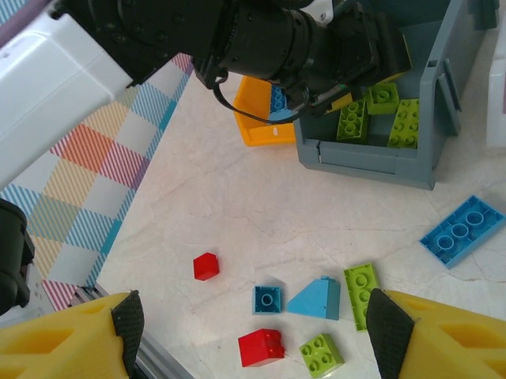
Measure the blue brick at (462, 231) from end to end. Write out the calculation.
Actual size ~ 6.3 cm
Edges: (435, 255), (491, 207)
Size in pixels = sqrt((491 - 435)**2 + (255 - 207)**2) = 74 px
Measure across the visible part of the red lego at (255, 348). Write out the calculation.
Actual size ~ 4.8 cm
Edges: (240, 352), (281, 343)
Size in pixels = sqrt((281 - 240)**2 + (352 - 343)**2) = 42 px
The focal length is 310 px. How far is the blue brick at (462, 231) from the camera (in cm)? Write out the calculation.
Depth = focal length * actual size / size in pixels = 310 * 6.3 / 74 = 26.4 cm
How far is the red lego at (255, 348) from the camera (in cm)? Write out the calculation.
Depth = focal length * actual size / size in pixels = 310 * 4.8 / 42 = 35.4 cm
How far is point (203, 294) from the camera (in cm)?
47.2
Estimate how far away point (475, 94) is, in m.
0.332
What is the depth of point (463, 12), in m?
0.270
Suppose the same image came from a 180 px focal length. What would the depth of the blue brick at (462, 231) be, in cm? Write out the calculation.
Depth = focal length * actual size / size in pixels = 180 * 6.3 / 74 = 15.3 cm
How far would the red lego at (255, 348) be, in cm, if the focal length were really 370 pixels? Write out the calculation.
Depth = focal length * actual size / size in pixels = 370 * 4.8 / 42 = 42.3 cm
